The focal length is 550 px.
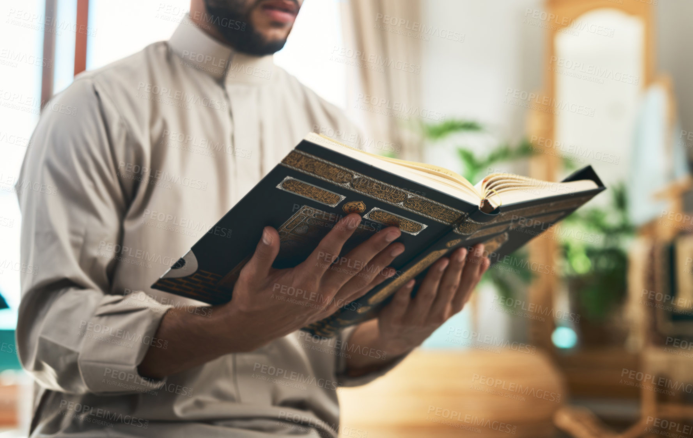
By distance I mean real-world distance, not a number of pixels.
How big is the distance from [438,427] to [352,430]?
355 mm

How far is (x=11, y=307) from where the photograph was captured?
1.21 meters

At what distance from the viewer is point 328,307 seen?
77 cm

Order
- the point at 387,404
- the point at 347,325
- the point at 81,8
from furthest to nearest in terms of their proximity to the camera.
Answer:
the point at 81,8, the point at 387,404, the point at 347,325

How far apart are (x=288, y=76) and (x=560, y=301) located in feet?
10.5

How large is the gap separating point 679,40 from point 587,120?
47.8 inches

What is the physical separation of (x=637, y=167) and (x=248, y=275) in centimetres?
351

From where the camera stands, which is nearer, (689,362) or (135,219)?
(135,219)

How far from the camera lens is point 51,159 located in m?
0.81

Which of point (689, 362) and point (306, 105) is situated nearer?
point (306, 105)

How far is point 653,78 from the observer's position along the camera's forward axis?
12.4 feet

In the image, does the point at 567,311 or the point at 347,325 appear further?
the point at 567,311

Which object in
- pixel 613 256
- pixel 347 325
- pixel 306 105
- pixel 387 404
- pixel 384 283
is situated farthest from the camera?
pixel 613 256

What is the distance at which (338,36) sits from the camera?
12.1 ft

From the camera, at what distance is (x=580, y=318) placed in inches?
149

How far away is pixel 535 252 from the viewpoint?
12.5 feet

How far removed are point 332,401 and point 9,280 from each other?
84.3 inches

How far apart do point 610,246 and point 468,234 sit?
3.39m

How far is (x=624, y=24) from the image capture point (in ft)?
12.7

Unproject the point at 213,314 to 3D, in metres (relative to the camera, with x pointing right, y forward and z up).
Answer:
(-0.18, 0.75, -0.13)

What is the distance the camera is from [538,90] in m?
4.05

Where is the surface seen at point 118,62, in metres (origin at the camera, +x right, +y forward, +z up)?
(-0.39, 0.94, 0.27)

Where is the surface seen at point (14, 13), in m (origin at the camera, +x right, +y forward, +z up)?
(-1.60, 2.65, 0.99)
